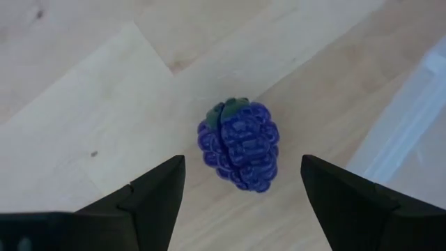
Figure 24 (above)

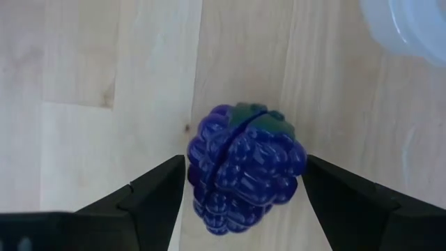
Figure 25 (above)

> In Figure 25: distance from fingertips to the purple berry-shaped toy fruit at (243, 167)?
My estimate: 22 mm.
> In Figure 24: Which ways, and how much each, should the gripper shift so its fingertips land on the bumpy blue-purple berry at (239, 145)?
The move is 2 mm left, 5 mm up and 14 mm forward.
